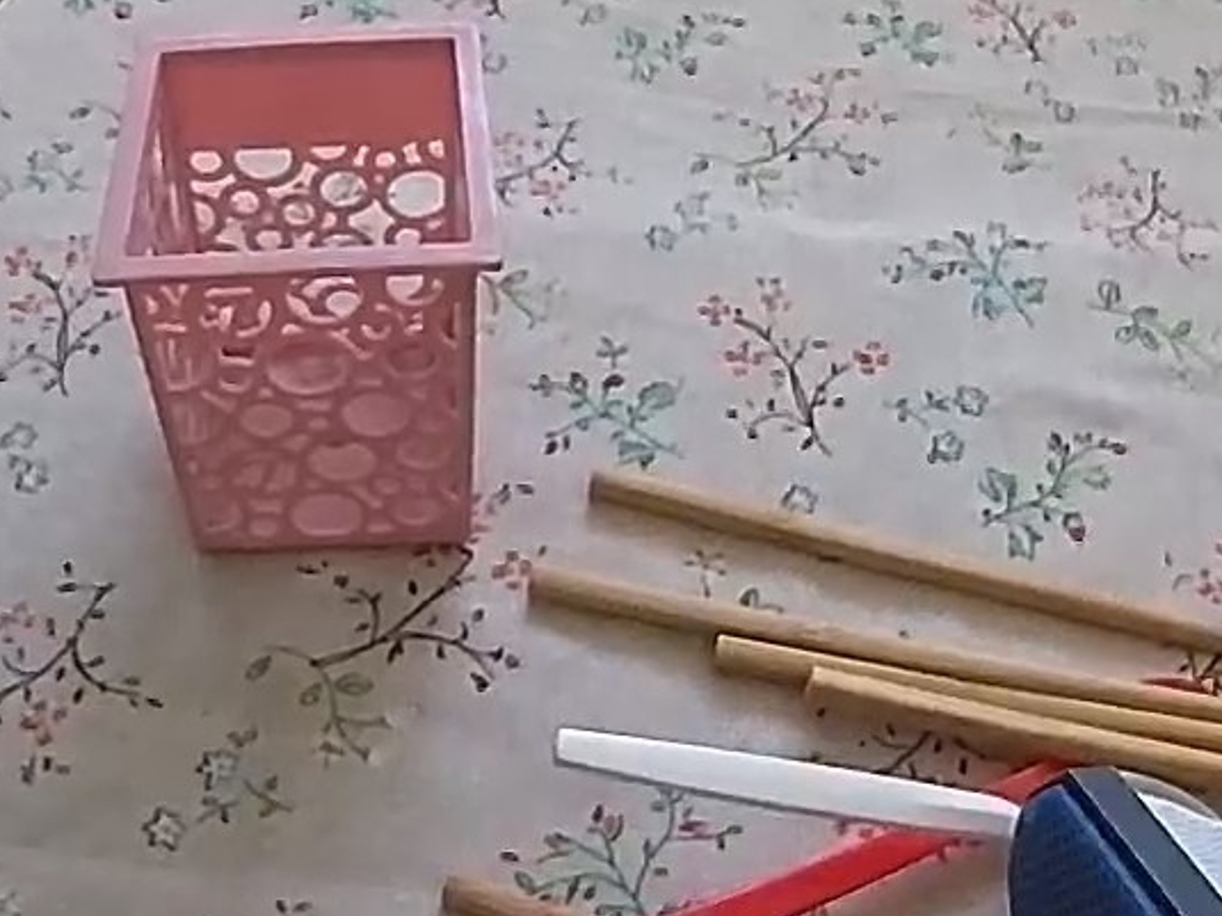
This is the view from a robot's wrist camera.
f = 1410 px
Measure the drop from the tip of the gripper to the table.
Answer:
About 16.2cm.
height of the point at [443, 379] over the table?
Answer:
About 6.1cm.
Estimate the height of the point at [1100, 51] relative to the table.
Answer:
About 0.0cm.
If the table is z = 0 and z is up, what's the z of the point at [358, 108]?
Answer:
About 8.3cm.
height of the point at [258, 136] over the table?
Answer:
About 7.6cm.
